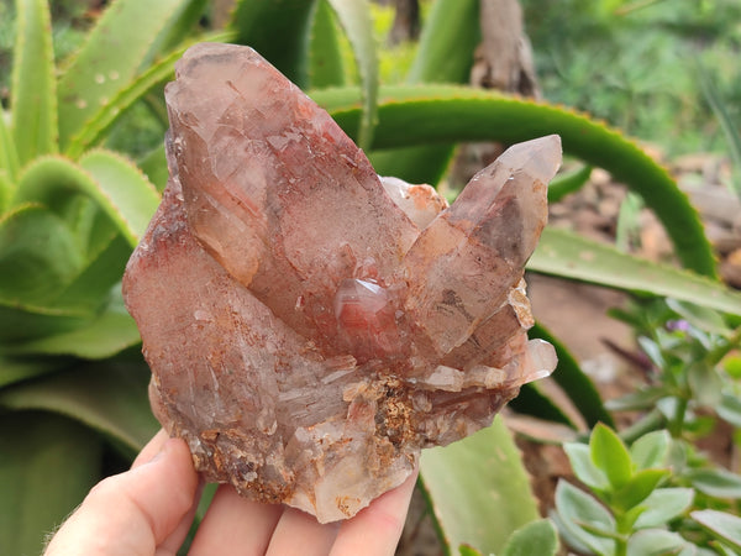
1. Not the length, the width: how wide is the jade plant leaf at pixel 610,456? Answer in cm.
1.8
2. nearer the camera? the jade plant leaf at pixel 610,456 or the aloe leaf at pixel 519,126
jade plant leaf
3. How far is it from the aloe leaf at pixel 519,126 over to the jade plant leaf at pixel 610,456? Answer in cm.
25.2
